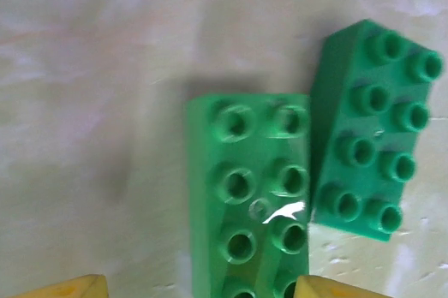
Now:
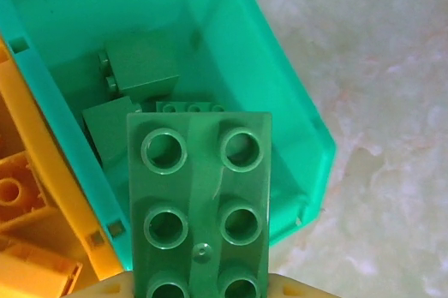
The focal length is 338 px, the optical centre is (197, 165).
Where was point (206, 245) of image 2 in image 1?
moved
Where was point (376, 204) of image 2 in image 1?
out of view
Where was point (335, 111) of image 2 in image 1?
out of view
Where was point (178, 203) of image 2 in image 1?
moved
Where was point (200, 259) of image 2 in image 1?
moved
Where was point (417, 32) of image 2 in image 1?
out of view
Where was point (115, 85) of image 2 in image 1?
out of view
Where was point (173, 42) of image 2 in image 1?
out of view
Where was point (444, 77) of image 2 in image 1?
out of view
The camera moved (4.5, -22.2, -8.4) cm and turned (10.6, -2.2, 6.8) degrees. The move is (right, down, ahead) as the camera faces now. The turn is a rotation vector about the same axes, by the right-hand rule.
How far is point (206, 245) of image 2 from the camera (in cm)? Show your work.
In image 1: it moved, so can't triangulate
Depth ≈ 7.5 cm
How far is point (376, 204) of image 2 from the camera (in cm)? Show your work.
In image 1: out of view, so can't triangulate
Depth ≈ 26.6 cm
